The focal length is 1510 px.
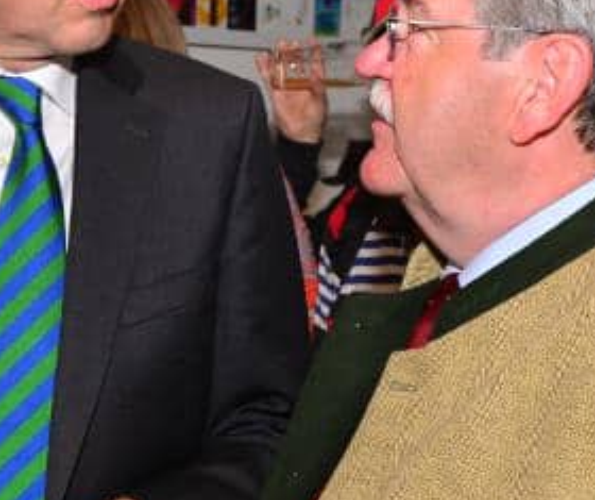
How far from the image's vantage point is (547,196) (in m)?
1.46

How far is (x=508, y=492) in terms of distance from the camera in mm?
1299

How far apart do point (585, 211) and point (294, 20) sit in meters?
3.04

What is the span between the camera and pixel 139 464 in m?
1.62

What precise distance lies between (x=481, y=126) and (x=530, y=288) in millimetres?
160

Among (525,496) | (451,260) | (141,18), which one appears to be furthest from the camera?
(141,18)

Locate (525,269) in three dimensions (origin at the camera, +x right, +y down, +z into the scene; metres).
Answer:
(0.21, 0.02, 1.42)

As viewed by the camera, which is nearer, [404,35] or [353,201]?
[404,35]

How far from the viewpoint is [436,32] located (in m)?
1.46

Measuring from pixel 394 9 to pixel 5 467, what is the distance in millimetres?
612

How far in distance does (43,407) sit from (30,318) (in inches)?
3.8

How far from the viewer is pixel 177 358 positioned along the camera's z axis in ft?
5.38

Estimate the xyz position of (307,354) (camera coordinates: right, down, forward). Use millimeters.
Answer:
(11, 122, 1775)

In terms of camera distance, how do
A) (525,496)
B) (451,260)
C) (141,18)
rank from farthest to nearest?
(141,18) → (451,260) → (525,496)

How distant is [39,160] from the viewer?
164 centimetres

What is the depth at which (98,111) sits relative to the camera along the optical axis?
170cm

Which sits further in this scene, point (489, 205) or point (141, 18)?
point (141, 18)

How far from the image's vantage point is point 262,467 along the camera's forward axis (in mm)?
1680

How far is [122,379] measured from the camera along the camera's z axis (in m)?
1.60

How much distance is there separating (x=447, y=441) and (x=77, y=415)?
409 mm

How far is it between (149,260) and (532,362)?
47 centimetres

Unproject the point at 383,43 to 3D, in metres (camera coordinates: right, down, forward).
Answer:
(0.09, -0.21, 1.53)
